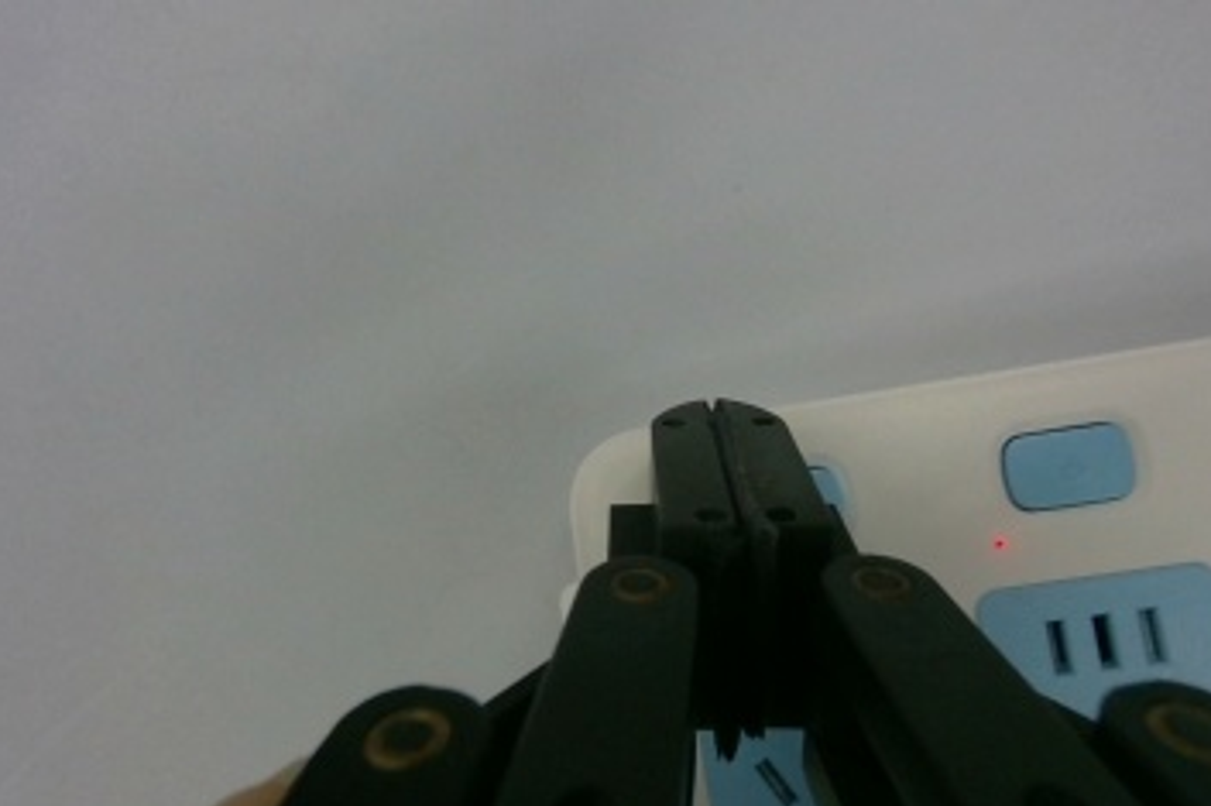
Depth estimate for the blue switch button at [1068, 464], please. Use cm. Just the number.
10.8
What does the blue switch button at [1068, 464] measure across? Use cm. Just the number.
1.1
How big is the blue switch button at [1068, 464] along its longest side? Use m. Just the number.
0.019
